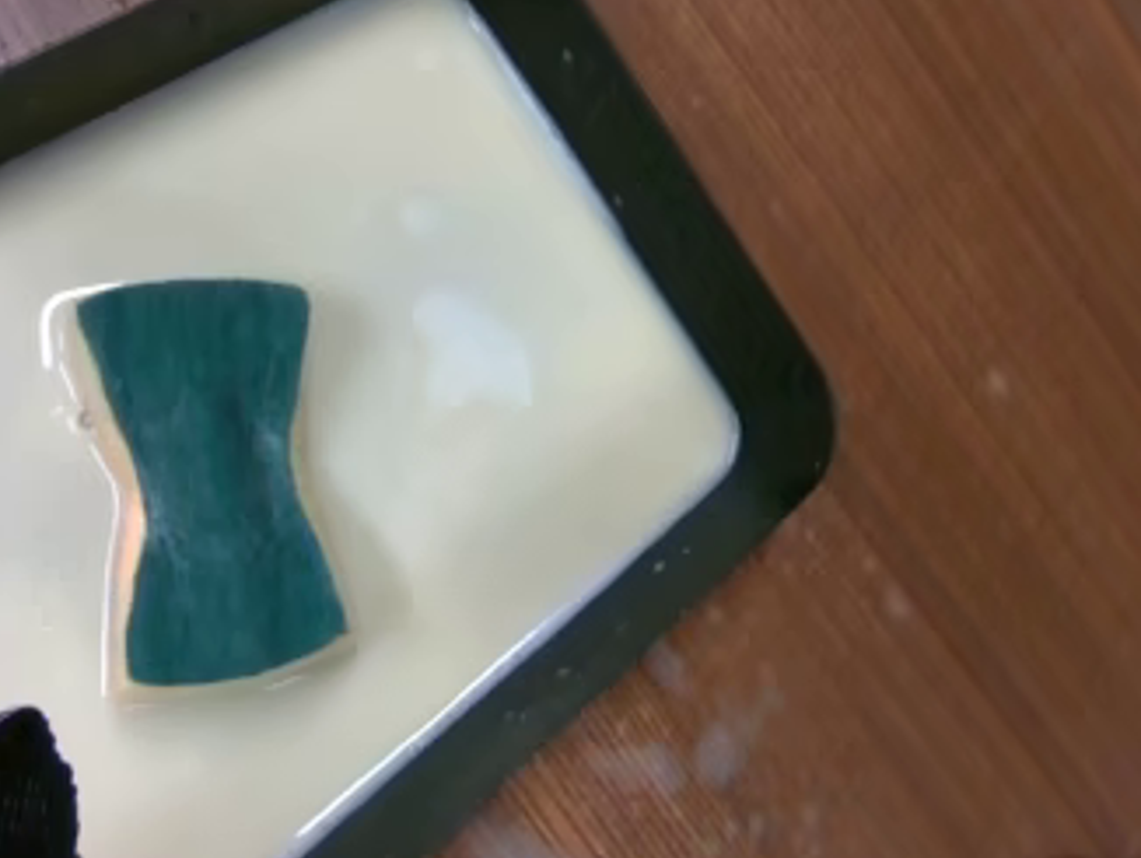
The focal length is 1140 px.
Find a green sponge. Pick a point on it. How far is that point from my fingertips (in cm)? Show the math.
Where the fingertips would meet: at (628, 771), depth ≈ 9.5 cm
Green sponge: at (190, 341), depth ≈ 24.7 cm
Forward = object depth − fingertip depth = 24.7 − 9.5 = 15.2 cm
Right of the fingertips ≈ -9.7 cm
Down from the fingertips ≈ -4.0 cm
Total distance = √(forward² + right² + down²) = √(15.2² + (-9.7)² + (-4.0)²) = 18.5 cm
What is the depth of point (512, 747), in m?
0.289
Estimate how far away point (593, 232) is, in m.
0.331
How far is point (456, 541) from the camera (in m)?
0.297
